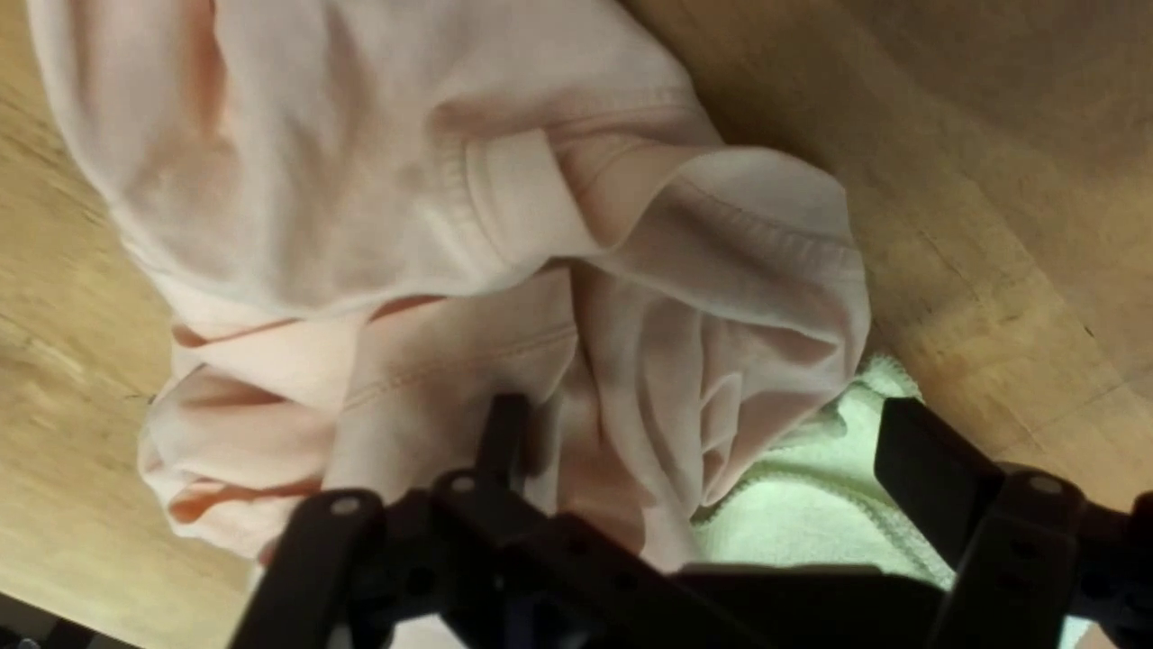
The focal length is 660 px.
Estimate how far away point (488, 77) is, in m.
0.139
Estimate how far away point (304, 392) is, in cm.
16.5
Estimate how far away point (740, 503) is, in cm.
20.3
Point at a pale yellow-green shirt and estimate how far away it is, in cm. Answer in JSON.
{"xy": [810, 516], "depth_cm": 19.9}
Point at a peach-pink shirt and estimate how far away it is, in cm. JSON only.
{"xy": [431, 270], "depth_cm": 12.8}
